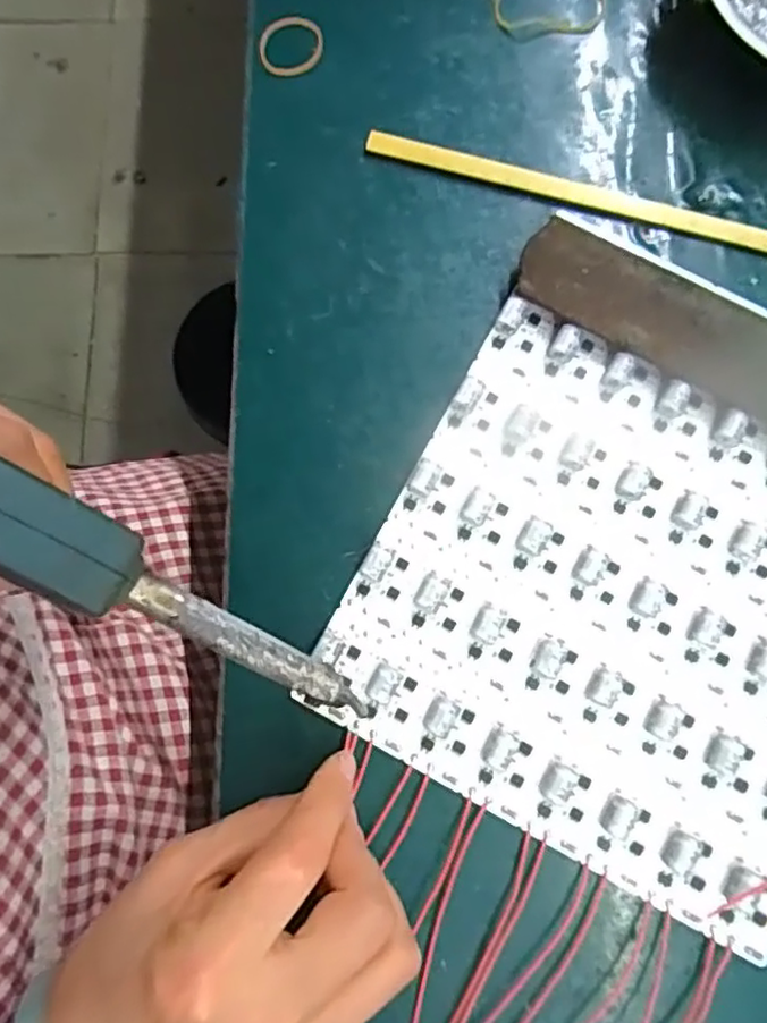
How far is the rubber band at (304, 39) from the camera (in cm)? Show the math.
Edge pixels: (255, 47), (324, 47)
Real size: about 3.2 cm
Apparent size = 324 - 255 = 69 px
Focal length: about 730 px
Distance from the camera = focal length * real size / apparent size = 730 * 3.2 / 69 = 33.9 cm
